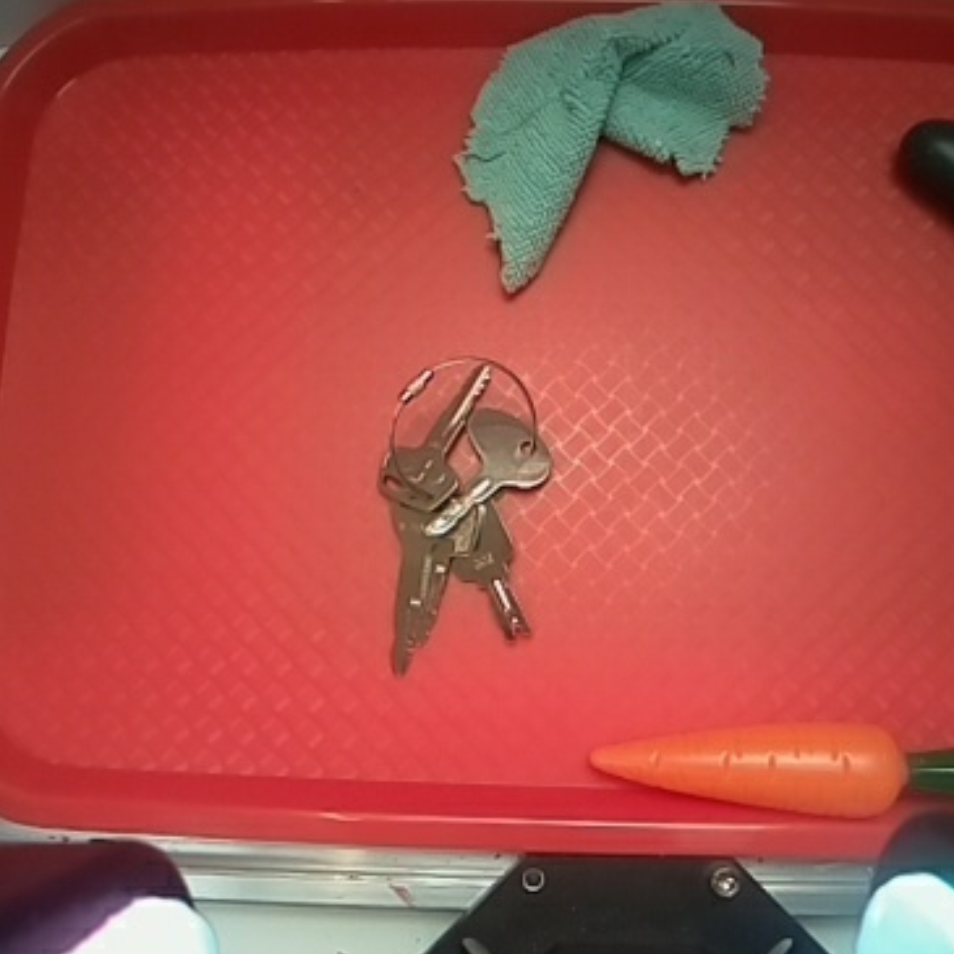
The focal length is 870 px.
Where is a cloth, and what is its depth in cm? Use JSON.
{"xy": [612, 108], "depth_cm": 29.7}
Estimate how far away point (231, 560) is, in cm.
29.1
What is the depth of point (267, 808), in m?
0.273
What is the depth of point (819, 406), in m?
0.293
